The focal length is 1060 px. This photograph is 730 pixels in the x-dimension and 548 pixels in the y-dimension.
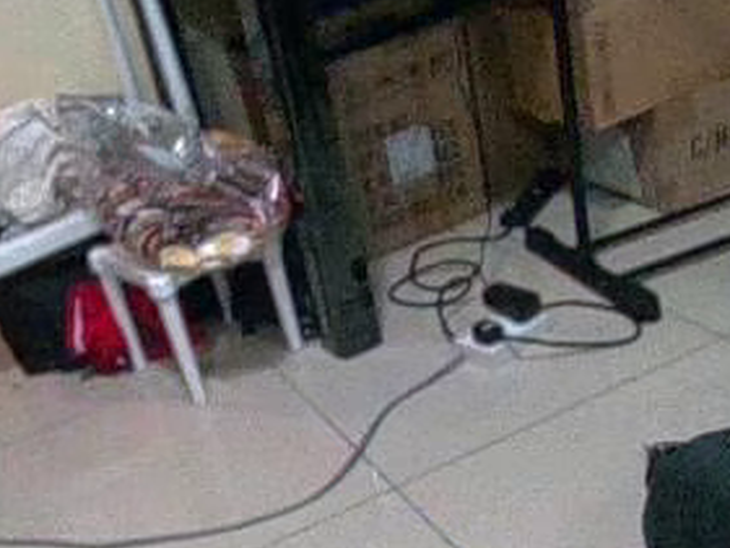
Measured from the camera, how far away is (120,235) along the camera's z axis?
5.361 ft

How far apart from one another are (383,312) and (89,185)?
1.787 feet

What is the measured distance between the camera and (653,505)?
106 millimetres

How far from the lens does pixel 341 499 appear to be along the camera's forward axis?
1434 mm

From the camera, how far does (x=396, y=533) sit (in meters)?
1.354

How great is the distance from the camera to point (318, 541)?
1.366 meters

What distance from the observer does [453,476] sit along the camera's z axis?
1.433 meters

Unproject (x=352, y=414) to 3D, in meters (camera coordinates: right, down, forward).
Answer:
(-0.019, 0.215, 1.611)

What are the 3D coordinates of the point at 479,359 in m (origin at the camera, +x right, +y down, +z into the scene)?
(0.176, 0.137, 1.680)

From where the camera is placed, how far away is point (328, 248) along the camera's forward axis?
170.5 cm

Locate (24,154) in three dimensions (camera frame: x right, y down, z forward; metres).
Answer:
(-0.604, -0.213, 1.865)

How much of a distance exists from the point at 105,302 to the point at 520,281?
71.9 centimetres

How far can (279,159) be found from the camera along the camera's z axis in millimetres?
1684

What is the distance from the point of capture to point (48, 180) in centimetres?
186.9
